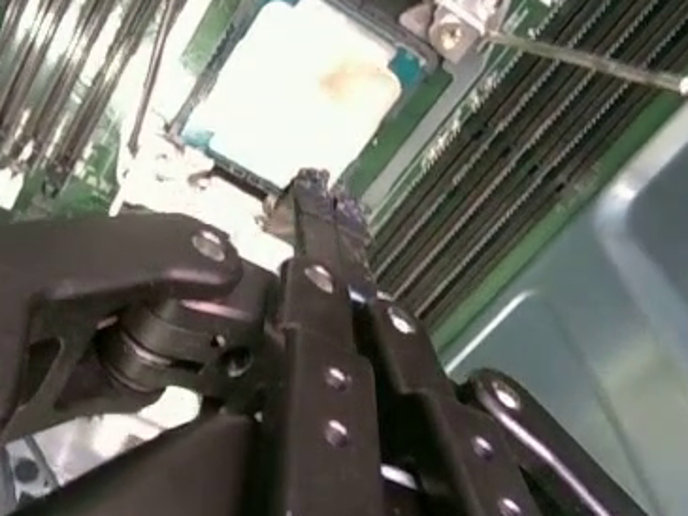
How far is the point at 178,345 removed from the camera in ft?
0.349

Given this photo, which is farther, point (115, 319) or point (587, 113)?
point (587, 113)

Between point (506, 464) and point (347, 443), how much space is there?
0.081 feet

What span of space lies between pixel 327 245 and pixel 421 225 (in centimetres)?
9.5

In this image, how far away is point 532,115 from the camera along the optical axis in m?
0.214

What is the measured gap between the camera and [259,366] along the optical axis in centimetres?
10.4

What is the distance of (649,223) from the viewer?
21.3 centimetres

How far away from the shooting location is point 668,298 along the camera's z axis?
0.193 metres

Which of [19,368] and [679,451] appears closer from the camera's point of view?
[19,368]

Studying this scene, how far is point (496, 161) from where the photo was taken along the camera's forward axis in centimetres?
21.9

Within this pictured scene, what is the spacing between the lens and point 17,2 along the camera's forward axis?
183 millimetres

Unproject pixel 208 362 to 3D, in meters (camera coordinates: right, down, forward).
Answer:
(-0.020, 0.016, 0.110)

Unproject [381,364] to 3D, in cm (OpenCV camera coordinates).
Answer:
(0.5, 1.6, 11.4)

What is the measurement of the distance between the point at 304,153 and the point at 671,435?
0.371 ft

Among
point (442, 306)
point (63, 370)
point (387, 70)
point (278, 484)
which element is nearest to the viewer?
point (278, 484)

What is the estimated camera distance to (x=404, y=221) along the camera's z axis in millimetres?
229

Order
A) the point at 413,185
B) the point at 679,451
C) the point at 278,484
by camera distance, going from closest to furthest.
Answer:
the point at 278,484
the point at 679,451
the point at 413,185

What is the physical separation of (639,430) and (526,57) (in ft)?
0.324

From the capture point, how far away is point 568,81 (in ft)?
0.686

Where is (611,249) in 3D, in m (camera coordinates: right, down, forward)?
(0.074, -0.002, 0.218)

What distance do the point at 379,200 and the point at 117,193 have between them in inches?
3.05

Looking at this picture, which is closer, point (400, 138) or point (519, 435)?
point (519, 435)

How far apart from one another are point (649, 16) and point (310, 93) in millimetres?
88
